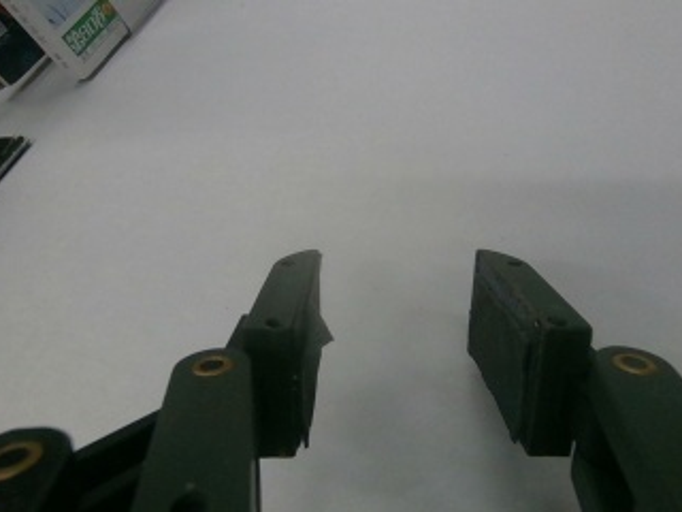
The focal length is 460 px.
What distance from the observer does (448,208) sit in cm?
14.4

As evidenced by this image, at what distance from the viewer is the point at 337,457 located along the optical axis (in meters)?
0.113

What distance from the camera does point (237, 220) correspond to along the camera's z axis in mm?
177

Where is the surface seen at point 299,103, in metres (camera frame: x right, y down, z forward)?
(-0.018, -0.068, 0.207)

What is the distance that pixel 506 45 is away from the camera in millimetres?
179

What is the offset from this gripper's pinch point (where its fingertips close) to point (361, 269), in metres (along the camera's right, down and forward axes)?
(-0.006, -0.002, 0.031)

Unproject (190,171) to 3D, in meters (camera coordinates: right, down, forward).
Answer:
(-0.066, -0.037, 0.207)

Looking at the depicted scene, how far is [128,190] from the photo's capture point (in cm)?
21.6

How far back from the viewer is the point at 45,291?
196 millimetres

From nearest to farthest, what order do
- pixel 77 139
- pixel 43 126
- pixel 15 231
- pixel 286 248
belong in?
pixel 286 248
pixel 15 231
pixel 77 139
pixel 43 126

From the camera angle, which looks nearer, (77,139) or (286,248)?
(286,248)

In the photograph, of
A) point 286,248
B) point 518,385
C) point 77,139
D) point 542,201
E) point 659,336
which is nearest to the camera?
point 518,385

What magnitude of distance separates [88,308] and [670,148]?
20.3cm

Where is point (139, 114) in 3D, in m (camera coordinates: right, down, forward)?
(-0.111, -0.078, 0.258)

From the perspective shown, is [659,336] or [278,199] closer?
[659,336]

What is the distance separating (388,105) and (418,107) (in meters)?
0.013

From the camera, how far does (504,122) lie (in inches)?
6.16

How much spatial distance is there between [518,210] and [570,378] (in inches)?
3.00

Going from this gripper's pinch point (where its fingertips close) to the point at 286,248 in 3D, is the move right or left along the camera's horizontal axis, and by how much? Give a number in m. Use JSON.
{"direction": "left", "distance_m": 0.031}

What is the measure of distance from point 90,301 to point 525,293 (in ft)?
0.541

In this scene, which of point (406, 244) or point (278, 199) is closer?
point (406, 244)

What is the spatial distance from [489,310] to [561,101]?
0.102 meters

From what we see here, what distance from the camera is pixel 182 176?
20.7 cm

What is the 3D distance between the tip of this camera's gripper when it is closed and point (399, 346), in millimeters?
22

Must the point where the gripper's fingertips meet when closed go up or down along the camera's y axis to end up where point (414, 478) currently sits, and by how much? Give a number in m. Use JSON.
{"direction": "down", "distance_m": 0.044}

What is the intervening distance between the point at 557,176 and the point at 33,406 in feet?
0.614

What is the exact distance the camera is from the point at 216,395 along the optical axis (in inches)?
2.44
